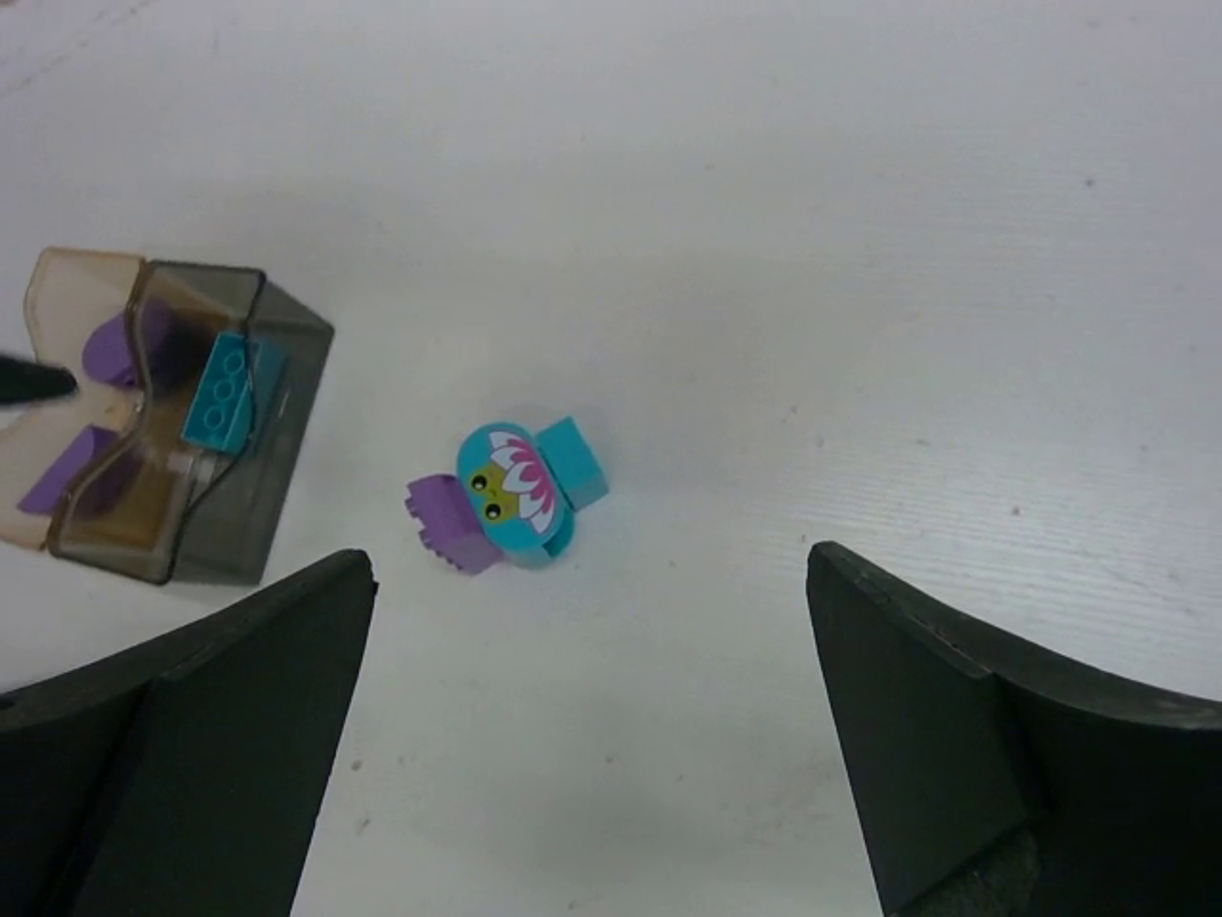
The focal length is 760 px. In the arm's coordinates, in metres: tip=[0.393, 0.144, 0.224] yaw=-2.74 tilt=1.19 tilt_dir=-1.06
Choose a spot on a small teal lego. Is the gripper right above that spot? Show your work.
Small teal lego: at (218, 419)
Spot straight below the gripper: (726, 636)
Gap right in the image ≈ -0.273 m
Gap up in the image ≈ 0.126 m
Image right, in the arm's axes = (cos(yaw), sin(yaw)) = (cos(-2.74), sin(-2.74)) = (-0.920, -0.391)
Image up, in the arm's axes = (-sin(yaw), cos(yaw)) = (0.391, -0.920)
Move = gap right × image right + gap up × image up = -0.273 × (-0.920, -0.391) + 0.126 × (0.391, -0.920) = (0.300, -0.009) m
New position = tip + move = (0.393, 0.144) + (0.300, -0.009) = (0.693, 0.135) m
Length of the move = √(0.300² + (-0.009)²) = 0.300 m
Lined up (within 0.02 m)? 0.300 ≥ 0.02, so no
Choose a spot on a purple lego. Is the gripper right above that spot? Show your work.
Purple lego: at (451, 533)
Spot straight below the gripper: (726, 636)
Gap right in the image ≈ -0.105 m
Gap up in the image ≈ 0.041 m
Image right, in the arm's axes = (cos(yaw), sin(yaw)) = (cos(-2.74), sin(-2.74)) = (-0.920, -0.391)
Image up, in the arm's axes = (-sin(yaw), cos(yaw)) = (0.391, -0.920)
Move = gap right × image right + gap up × image up = -0.105 × (-0.920, -0.391) + 0.041 × (0.391, -0.920) = (0.113, 0.003) m
New position = tip + move = (0.393, 0.144) + (0.113, 0.003) = (0.506, 0.147) m
Length of the move = √(0.113² + 0.003²) = 0.113 m
Lined up (within 0.02 m)? 0.113 ≥ 0.02, so no
